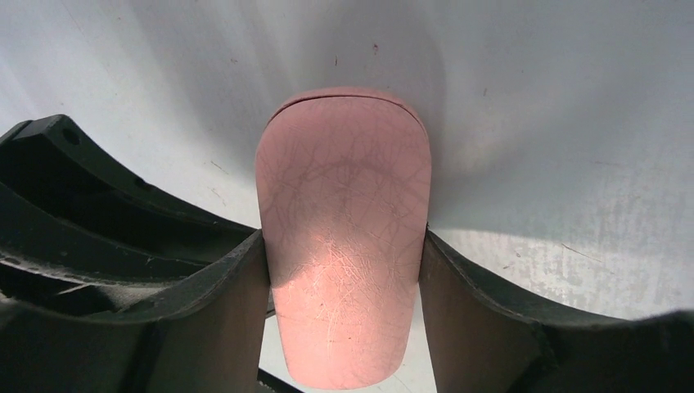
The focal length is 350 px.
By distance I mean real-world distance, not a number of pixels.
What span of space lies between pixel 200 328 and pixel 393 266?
7.6cm

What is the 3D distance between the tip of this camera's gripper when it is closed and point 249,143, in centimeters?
8.4

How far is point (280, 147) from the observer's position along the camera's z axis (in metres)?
0.112

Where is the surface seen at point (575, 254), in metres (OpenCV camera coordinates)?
(0.080, 0.020, 0.125)

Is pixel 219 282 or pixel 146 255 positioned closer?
pixel 219 282

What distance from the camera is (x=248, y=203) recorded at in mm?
230

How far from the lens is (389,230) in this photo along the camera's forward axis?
4.85 inches

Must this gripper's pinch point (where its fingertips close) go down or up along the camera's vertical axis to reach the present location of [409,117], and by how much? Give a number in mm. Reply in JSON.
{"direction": "up", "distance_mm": 42}

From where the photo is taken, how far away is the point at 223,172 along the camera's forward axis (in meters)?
0.226

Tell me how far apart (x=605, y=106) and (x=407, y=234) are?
0.069m

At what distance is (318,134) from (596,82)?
0.078 meters

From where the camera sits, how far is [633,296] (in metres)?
0.121

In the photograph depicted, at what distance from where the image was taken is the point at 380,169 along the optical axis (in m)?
0.113

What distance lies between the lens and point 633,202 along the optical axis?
0.105 metres

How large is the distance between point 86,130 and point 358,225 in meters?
0.325

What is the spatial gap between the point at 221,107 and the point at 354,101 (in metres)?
0.112

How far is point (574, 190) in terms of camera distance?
0.370 feet

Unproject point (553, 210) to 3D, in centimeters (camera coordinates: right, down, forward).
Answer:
(7.0, 0.5, 12.0)

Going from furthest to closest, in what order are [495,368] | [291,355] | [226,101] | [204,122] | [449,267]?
[204,122], [226,101], [291,355], [449,267], [495,368]

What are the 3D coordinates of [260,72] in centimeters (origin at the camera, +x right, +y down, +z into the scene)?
(-4.1, -5.7, 16.1)

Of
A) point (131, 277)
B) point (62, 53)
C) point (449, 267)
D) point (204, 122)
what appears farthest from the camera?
point (62, 53)

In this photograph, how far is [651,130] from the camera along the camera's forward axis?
0.094 m

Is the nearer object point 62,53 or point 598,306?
point 598,306

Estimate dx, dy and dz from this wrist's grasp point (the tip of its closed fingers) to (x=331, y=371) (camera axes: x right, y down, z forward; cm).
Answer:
(-0.7, 6.3, 1.2)

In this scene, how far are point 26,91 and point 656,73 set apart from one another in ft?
1.602

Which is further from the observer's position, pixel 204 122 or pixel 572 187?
pixel 204 122

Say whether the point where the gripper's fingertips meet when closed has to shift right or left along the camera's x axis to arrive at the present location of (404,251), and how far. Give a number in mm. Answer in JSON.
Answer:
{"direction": "right", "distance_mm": 22}
